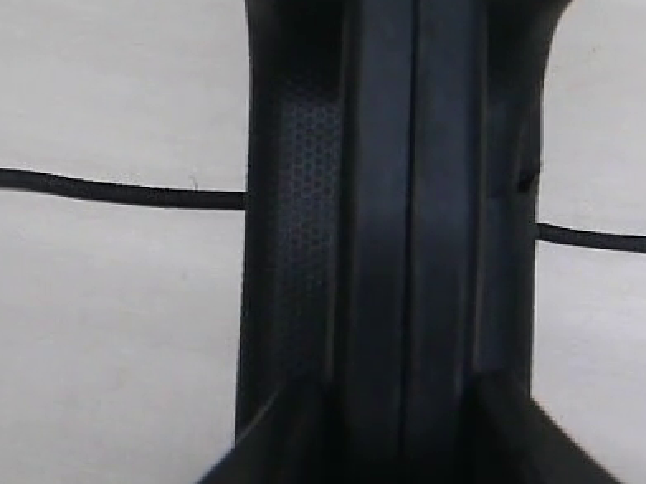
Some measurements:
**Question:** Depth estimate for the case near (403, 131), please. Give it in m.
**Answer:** 0.113 m

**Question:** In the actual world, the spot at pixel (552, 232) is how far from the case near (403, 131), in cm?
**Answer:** 23.3 cm

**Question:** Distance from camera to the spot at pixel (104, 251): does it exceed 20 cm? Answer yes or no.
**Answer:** yes

